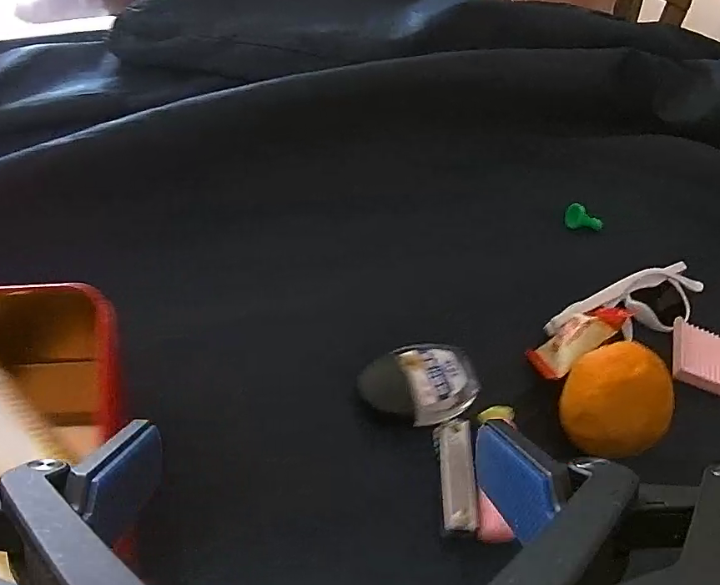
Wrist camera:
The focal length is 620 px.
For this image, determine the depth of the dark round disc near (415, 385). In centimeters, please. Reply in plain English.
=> In this image, the depth of the dark round disc near (415, 385) is roughly 27.5 centimeters.
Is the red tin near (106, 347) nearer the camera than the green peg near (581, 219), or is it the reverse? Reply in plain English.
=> Between the red tin near (106, 347) and the green peg near (581, 219), the one closer to the camera is the red tin.
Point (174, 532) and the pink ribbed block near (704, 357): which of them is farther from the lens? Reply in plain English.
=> Between point (174, 532) and the pink ribbed block near (704, 357), the one lying at greater depth is the pink ribbed block near (704, 357).
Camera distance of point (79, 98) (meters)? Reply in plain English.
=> The range from the camera to point (79, 98) is 0.373 meters.
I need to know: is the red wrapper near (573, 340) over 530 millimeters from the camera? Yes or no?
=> no
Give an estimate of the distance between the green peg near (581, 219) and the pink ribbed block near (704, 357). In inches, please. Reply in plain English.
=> The actual distance between the green peg near (581, 219) and the pink ribbed block near (704, 357) is close to 4.6 inches.
